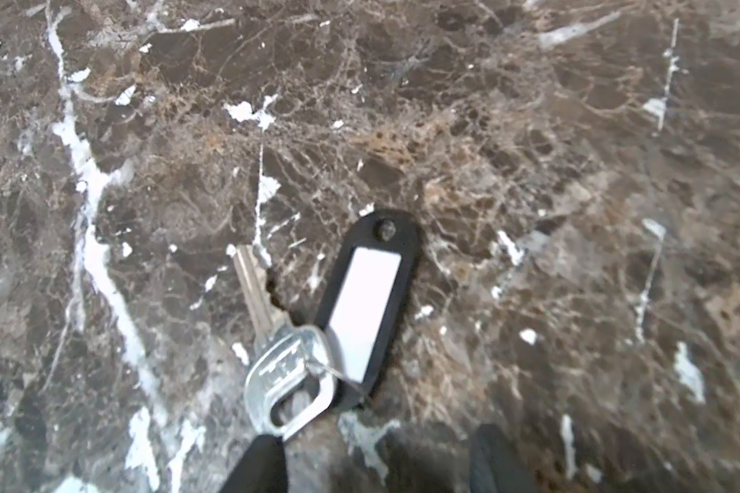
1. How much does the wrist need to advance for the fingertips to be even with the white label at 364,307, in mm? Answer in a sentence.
Moving straight along its axis, the tool tip reaches the level of the white label at 364,307 after 32 mm.
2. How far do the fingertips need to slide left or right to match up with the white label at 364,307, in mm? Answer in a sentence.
Seen from the wrist camera, the white label at 364,307 is offset from the fingertips by 4 mm to the left.
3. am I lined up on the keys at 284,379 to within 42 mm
yes
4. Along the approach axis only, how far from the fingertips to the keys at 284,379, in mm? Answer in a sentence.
The keys at 284,379 lies ahead of the gripper tips, along the gripper axis, by 23 mm.
